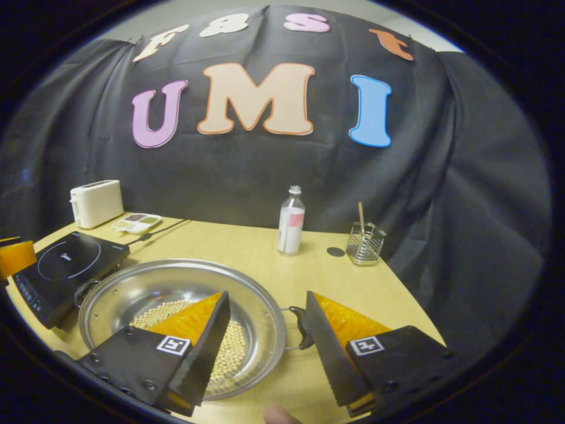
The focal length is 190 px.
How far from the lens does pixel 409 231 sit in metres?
0.653

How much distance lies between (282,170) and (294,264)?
0.326 meters

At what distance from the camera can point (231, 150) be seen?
1.845 ft

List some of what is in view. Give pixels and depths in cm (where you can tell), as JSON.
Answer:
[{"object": "bottle", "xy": [291, 228], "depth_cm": 46.8}, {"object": "cooktop", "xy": [70, 265]}, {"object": "wire holder", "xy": [365, 242]}]

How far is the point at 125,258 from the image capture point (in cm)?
30.1

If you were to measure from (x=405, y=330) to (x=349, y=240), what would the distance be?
1.542ft

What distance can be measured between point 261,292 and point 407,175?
636 millimetres

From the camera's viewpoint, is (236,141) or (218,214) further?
(218,214)

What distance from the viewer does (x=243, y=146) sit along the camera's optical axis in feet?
1.829

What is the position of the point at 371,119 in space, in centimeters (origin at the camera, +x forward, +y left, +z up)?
(49.7, -29.3, 34.0)

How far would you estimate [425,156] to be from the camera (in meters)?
0.522

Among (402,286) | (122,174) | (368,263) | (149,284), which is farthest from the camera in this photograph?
(122,174)

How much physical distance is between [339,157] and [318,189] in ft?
0.447

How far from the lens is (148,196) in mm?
622

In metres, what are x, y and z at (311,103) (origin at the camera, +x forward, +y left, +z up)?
(0.495, -0.094, 0.382)

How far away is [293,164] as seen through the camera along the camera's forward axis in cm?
57.5

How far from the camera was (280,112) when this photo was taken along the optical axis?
1.670ft

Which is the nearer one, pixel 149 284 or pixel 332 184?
pixel 149 284
